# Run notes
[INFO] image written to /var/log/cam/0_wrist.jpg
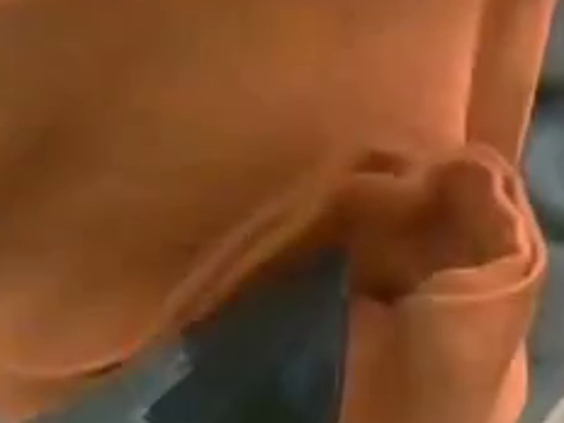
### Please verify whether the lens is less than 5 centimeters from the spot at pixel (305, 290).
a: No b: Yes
a: No

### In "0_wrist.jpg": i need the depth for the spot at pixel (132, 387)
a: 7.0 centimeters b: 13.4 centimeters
a: 7.0 centimeters

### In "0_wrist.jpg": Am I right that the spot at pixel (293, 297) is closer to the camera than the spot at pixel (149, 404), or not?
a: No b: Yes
a: No

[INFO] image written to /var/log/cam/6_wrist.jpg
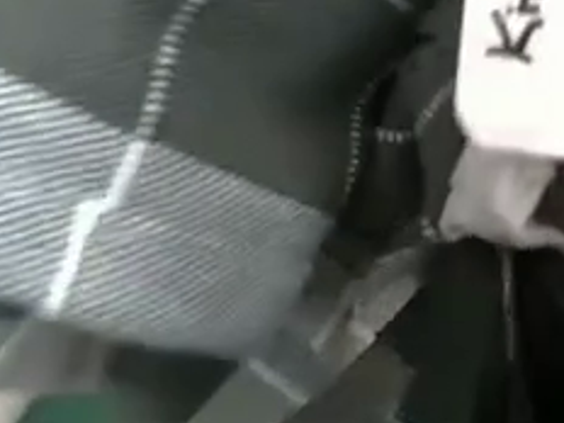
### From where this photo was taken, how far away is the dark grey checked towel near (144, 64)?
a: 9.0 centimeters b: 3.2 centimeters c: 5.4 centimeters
a: 9.0 centimeters

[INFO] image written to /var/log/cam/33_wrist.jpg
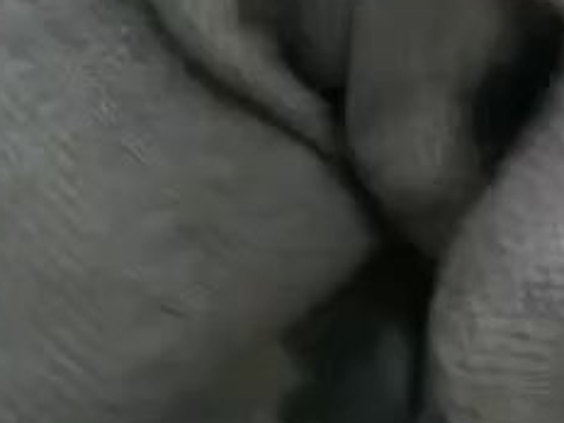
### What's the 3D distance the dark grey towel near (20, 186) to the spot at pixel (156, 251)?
1.9 centimeters.

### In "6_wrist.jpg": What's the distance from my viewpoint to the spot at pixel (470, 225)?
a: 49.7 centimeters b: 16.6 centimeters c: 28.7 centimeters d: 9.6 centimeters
d: 9.6 centimeters

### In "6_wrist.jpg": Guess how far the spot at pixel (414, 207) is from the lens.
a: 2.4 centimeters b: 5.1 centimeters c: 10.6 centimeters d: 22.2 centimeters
c: 10.6 centimeters

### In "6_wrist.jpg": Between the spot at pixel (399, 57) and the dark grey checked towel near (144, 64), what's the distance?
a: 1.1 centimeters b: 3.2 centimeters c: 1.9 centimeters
b: 3.2 centimeters

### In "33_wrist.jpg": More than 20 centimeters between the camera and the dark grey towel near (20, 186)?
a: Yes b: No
b: No

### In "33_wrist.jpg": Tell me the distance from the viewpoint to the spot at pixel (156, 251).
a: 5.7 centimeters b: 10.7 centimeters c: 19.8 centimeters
b: 10.7 centimeters

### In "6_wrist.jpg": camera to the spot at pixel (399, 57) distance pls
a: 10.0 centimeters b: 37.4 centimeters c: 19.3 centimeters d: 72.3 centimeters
a: 10.0 centimeters

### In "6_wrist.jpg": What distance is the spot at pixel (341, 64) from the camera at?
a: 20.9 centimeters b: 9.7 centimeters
b: 9.7 centimeters

